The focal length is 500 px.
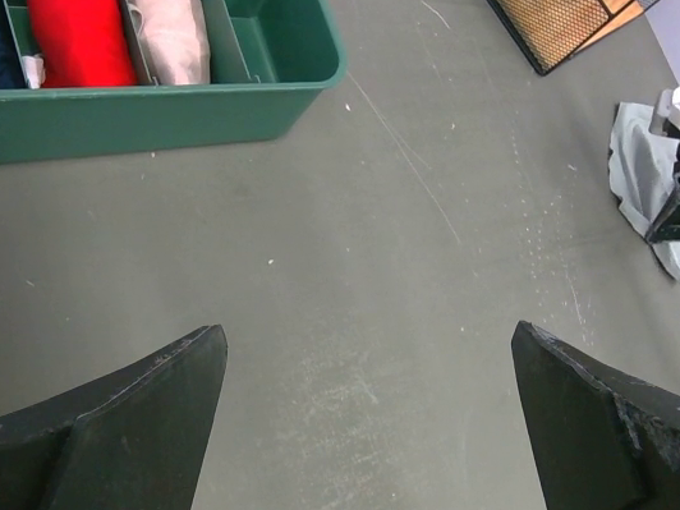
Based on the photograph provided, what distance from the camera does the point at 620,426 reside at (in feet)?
0.267

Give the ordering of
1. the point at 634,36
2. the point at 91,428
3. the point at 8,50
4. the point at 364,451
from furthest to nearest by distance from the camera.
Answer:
the point at 634,36 → the point at 364,451 → the point at 8,50 → the point at 91,428

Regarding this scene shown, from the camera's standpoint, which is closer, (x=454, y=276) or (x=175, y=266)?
(x=175, y=266)

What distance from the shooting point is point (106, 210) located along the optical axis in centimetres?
32.0

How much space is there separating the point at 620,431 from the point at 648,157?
2.123 feet

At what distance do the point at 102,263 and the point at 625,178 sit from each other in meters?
0.566

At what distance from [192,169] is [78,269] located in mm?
100

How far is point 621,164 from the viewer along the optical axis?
0.588 metres

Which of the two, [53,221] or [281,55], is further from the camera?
[281,55]

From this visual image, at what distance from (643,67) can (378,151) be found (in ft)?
1.645

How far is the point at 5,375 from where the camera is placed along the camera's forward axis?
0.890 feet

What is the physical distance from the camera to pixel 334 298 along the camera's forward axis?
36.9 centimetres

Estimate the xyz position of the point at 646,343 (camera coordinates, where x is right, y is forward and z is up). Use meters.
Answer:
(0.324, 0.507, -0.093)

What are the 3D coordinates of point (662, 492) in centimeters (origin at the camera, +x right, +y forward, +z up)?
(4.7, 6.9, -3.5)

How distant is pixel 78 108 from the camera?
0.850 feet

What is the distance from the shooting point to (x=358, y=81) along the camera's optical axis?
1.463 feet

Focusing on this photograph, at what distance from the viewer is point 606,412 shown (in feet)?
0.283

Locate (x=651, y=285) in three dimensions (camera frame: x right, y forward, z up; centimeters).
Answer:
(35.0, 54.0, -3.4)

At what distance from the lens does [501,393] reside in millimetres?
406

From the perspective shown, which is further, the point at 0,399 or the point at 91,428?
the point at 0,399

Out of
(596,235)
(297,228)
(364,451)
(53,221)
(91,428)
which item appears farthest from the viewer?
(596,235)

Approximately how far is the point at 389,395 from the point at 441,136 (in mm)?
247

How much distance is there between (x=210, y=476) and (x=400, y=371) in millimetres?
152
